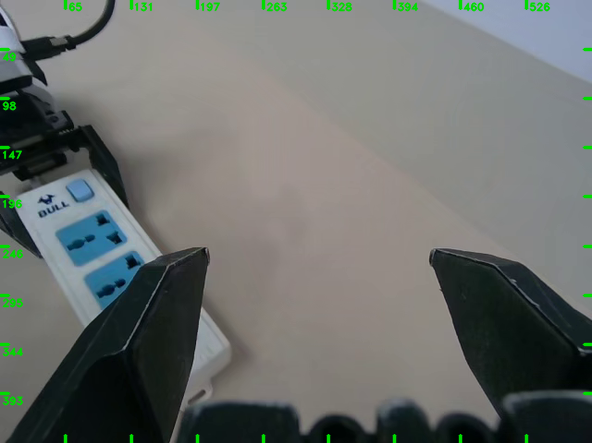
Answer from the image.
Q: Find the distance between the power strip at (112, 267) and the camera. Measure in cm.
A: 22.3
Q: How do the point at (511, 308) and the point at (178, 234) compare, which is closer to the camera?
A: point at (511, 308)
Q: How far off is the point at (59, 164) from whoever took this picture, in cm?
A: 28.8
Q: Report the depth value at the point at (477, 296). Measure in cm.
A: 8.1
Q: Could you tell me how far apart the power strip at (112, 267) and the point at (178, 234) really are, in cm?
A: 6.6
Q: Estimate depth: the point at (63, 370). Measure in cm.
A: 5.7
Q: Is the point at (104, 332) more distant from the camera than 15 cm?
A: no
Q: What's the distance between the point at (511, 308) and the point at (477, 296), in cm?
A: 1.1
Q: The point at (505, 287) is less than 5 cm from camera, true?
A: no
